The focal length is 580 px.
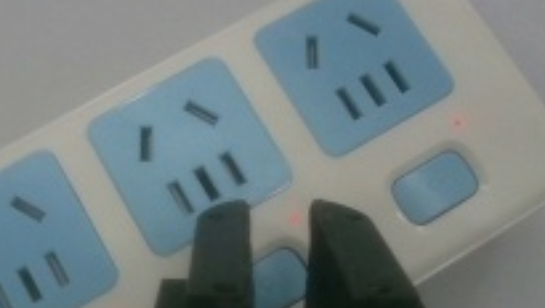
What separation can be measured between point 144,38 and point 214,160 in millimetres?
58

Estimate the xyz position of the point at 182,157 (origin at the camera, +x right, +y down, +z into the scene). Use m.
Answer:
(-0.020, 0.001, 0.124)

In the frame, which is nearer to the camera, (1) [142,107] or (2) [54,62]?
(1) [142,107]

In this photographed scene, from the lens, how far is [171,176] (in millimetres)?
122

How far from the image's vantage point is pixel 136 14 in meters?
0.167

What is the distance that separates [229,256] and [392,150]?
0.058 metres

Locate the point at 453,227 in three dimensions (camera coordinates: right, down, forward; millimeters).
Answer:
(38, 16, 125)

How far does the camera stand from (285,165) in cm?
12.5

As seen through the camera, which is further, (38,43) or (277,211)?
(38,43)

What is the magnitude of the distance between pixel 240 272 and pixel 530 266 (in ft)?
0.348

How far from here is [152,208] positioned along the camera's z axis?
0.120 metres

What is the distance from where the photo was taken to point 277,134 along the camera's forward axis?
0.127 metres

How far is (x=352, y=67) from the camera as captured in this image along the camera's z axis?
0.133 metres

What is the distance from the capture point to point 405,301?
0.073 meters

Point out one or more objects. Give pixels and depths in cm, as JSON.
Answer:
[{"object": "end switch", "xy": [434, 181], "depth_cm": 12.7}]

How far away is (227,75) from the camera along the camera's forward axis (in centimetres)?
13.0

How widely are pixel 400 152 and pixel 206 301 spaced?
6.9 centimetres
